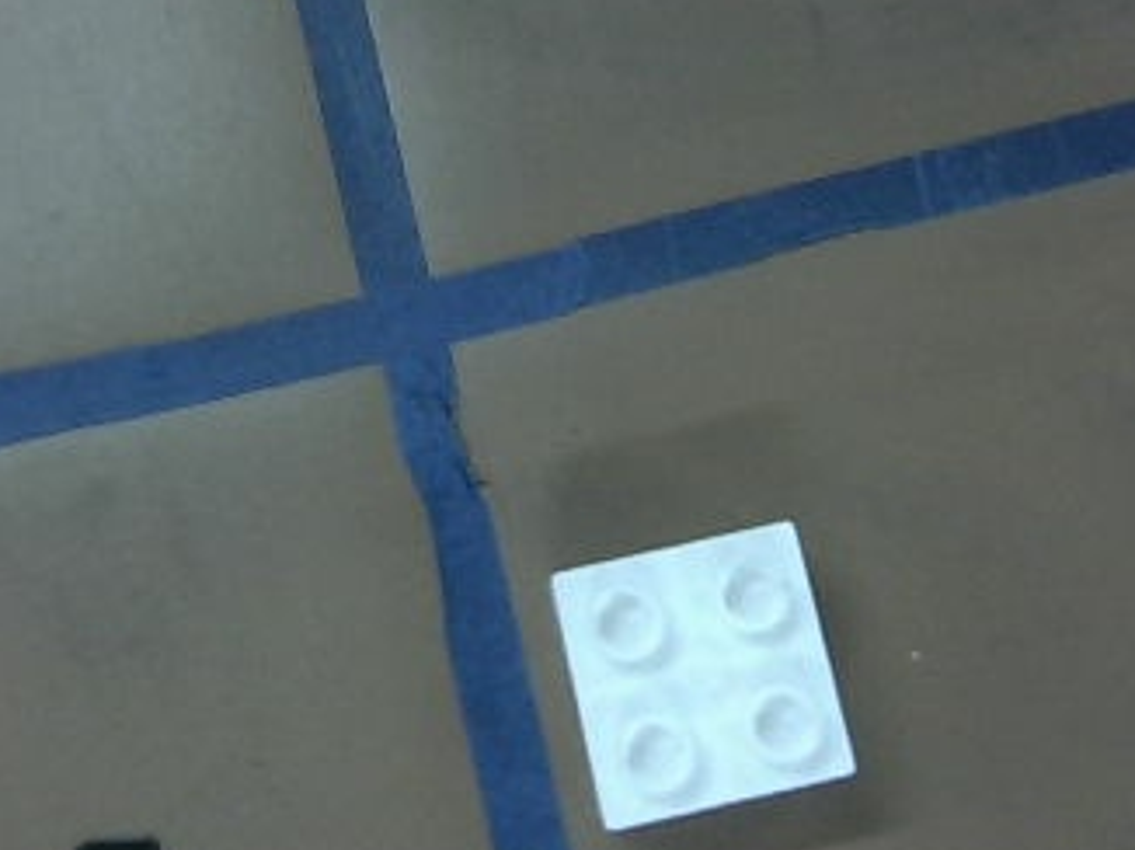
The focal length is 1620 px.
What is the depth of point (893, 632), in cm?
22.1
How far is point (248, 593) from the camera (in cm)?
22.3
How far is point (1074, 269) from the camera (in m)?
0.231
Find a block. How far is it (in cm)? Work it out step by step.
Pixel: (705, 688)
Opposite edges: (672, 549), (731, 804)
Size in the image = sqrt((731 - 672)**2 + (804 - 549)**2) = 262 px
True size ~ 3.2 cm
Distance from the camera = focal length * true size / size in the image = 1620 * 3.2 / 262 = 19.8 cm
